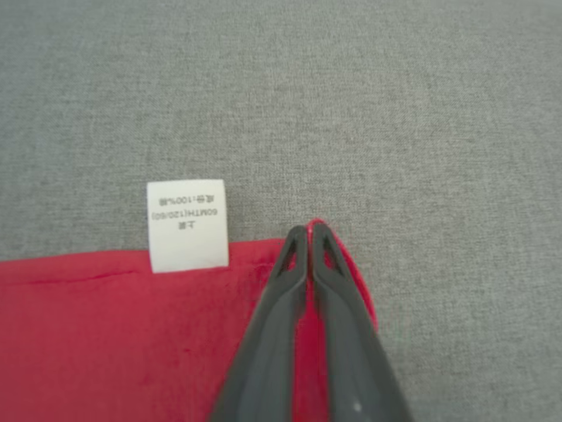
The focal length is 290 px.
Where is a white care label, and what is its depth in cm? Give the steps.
Location: (188, 229)
Edge pixels: (185, 180), (189, 269)
Size in pixels = √((189 - 185)² + (269 - 180)²) = 89 px
Actual size ≈ 3.2 cm
Depth = focal length · actual size / size in pixels = 290 · 3.2 / 89 = 10.4 cm
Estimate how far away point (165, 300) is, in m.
0.103
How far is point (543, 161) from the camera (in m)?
0.145
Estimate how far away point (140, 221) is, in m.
0.113
